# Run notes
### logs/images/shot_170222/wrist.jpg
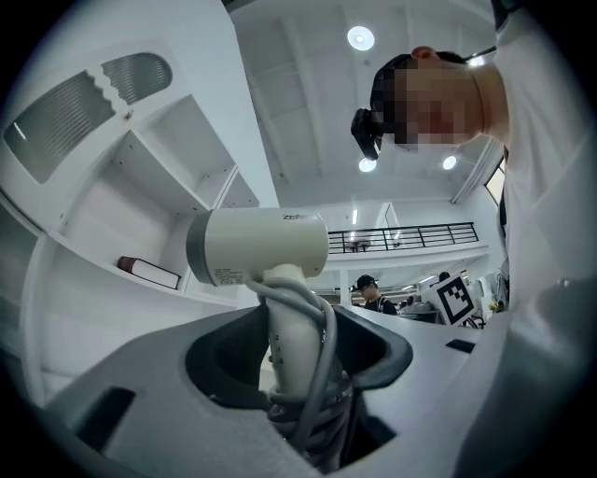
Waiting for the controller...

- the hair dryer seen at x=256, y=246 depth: 0.1 m
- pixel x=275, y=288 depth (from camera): 0.1 m
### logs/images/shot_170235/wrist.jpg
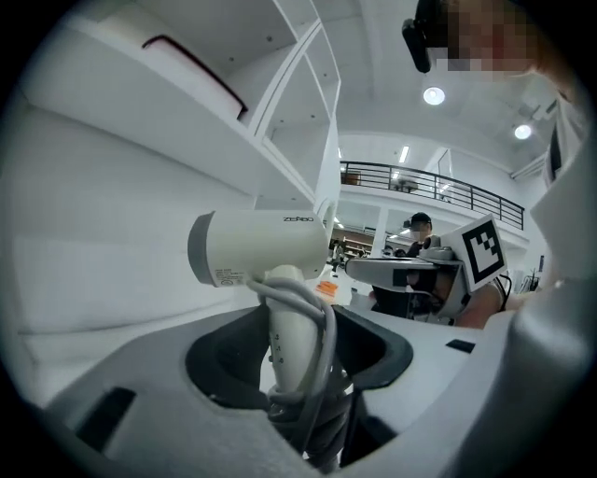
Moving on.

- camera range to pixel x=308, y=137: 0.4 m
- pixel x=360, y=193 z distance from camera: 3.5 m
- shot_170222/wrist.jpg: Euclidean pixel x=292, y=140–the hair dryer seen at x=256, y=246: 5.2 m
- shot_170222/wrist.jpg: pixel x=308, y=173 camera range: 5.2 m
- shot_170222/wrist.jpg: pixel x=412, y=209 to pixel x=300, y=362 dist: 6.0 m
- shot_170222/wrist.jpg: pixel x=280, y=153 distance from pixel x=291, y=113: 1.4 m
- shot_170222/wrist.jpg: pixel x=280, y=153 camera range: 4.6 m
